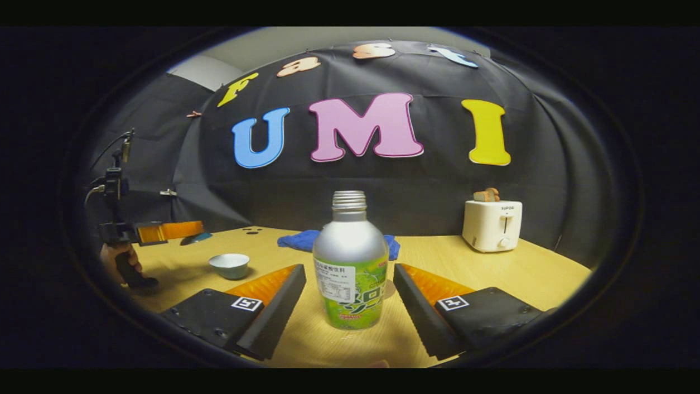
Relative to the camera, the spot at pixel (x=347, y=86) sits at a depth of 20 inches.
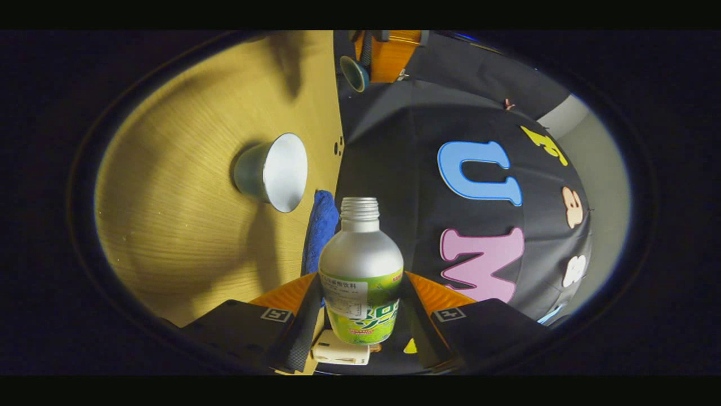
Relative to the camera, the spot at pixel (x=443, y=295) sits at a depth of 4 inches.
